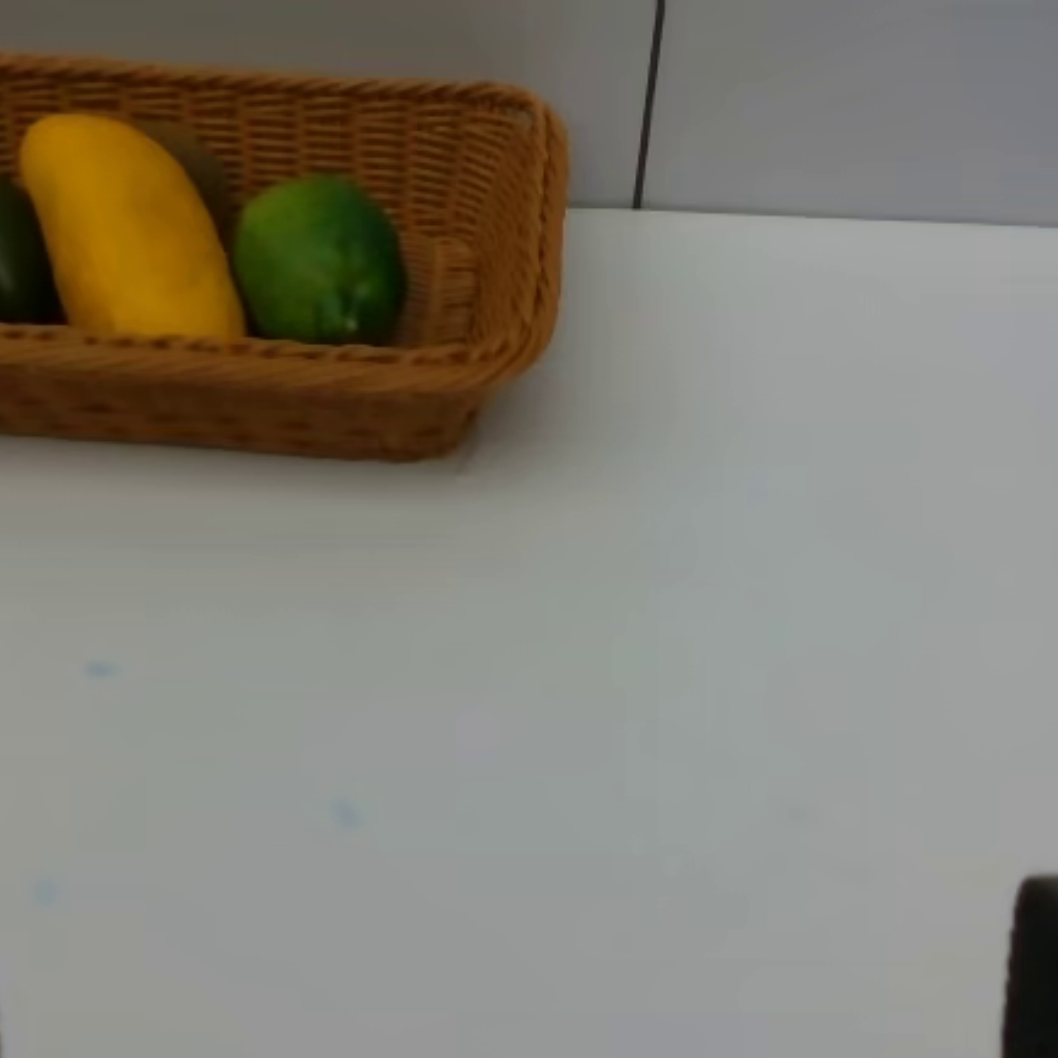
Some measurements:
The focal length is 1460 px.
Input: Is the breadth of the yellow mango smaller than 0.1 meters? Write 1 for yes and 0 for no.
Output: 1
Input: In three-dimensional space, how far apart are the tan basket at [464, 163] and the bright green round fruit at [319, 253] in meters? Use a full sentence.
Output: The vector from the tan basket at [464, 163] to the bright green round fruit at [319, 253] has a length of 0.120 meters.
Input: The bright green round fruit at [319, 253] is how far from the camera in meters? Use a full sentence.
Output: In this image, the depth of the bright green round fruit at [319, 253] is roughly 0.523 meters.
